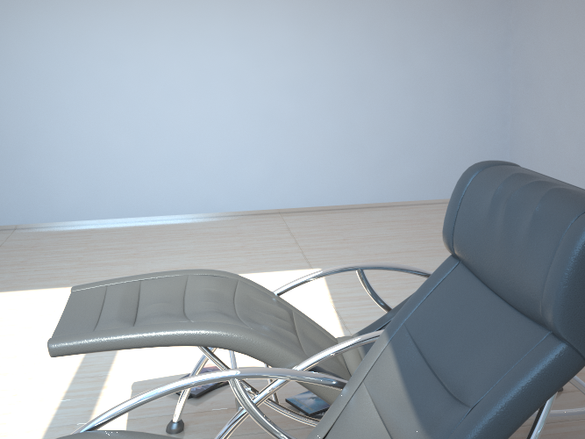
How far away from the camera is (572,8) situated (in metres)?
6.16

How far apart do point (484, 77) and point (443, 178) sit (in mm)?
1053

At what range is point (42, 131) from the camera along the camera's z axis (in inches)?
274

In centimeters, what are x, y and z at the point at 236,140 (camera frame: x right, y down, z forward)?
(-52, -73, 721)

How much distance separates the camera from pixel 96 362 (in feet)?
13.4

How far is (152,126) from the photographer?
707 centimetres

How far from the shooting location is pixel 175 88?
7.03 m

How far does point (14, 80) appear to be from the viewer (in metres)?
6.82

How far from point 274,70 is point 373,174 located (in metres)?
1.37

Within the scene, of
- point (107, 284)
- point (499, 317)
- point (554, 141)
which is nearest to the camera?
point (499, 317)

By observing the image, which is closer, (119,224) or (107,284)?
(107,284)

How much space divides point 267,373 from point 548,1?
5373 millimetres

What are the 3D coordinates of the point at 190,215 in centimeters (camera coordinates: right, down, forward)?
(-94, -4, 730)

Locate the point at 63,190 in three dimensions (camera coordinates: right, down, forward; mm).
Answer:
(-2053, -259, 7091)

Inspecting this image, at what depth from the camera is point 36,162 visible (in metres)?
7.00

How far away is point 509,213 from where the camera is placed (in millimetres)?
1867

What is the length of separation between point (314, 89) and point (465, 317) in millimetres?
5406

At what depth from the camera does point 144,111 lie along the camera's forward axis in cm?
703

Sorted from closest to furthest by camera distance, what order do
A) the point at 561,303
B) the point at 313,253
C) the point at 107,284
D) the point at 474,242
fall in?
the point at 561,303 → the point at 474,242 → the point at 107,284 → the point at 313,253

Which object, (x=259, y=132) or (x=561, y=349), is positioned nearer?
(x=561, y=349)

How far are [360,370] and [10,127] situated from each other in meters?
5.52

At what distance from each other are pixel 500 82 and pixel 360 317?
3.80 m
